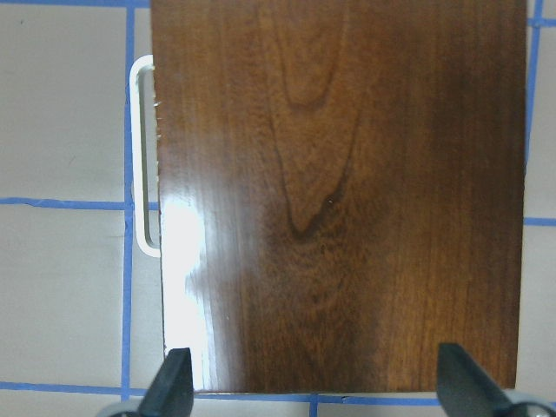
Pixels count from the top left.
What's the camera's distance to pixel (x=277, y=89)? No need to be exact. approx. 11 inches
What's the camera's distance to pixel (x=29, y=210)? No need to be exact. approx. 20 inches
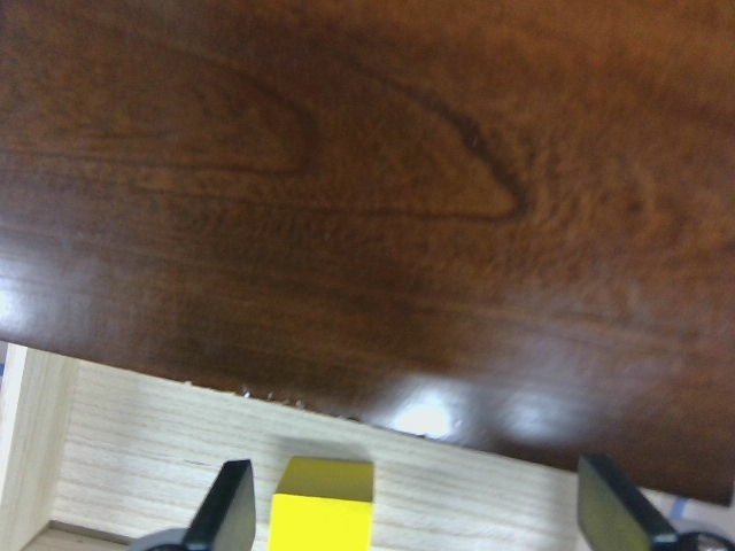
What's the camera's distance to pixel (x=538, y=76)? No need to be exact. approx. 9 inches
What's the camera's distance to pixel (x=320, y=39)? No need to be exact. approx. 9 inches
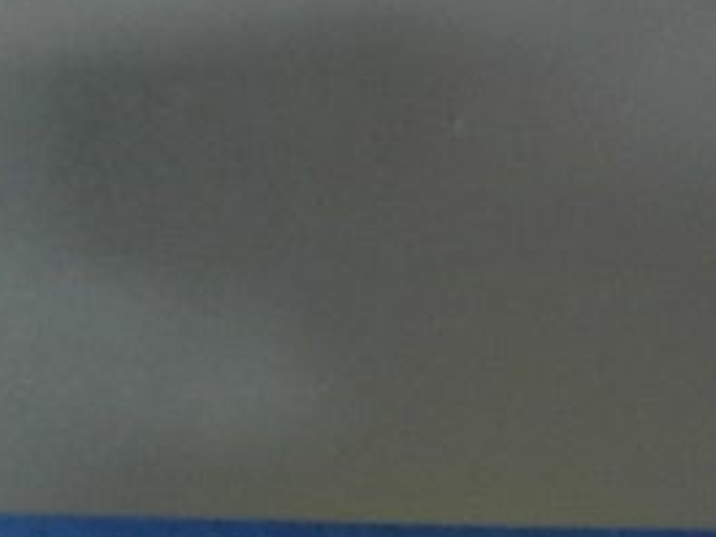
What's the camera's distance to pixel (x=456, y=218)? No need to be exact. approx. 6 inches
What's the camera's distance to pixel (x=31, y=204)? No need to be exact. approx. 7 inches
